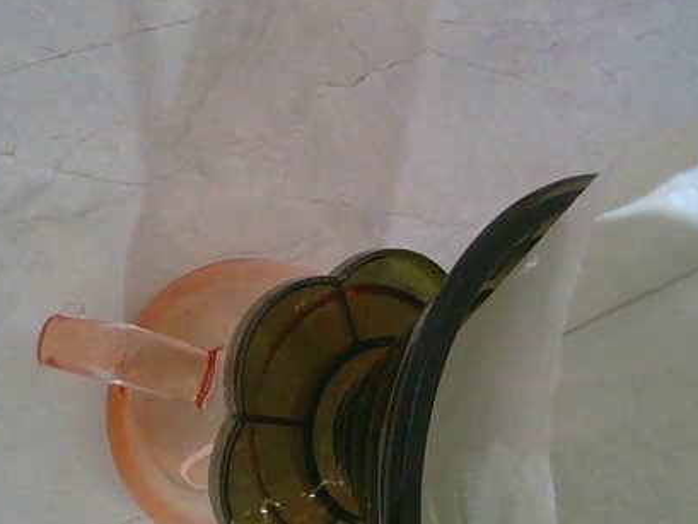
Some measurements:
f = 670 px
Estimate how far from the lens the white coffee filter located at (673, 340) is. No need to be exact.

0.14m

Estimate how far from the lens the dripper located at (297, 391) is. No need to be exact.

0.16m

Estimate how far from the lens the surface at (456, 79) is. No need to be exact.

0.33m

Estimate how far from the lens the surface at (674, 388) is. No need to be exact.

0.14m

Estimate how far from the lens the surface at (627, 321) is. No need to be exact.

0.14m

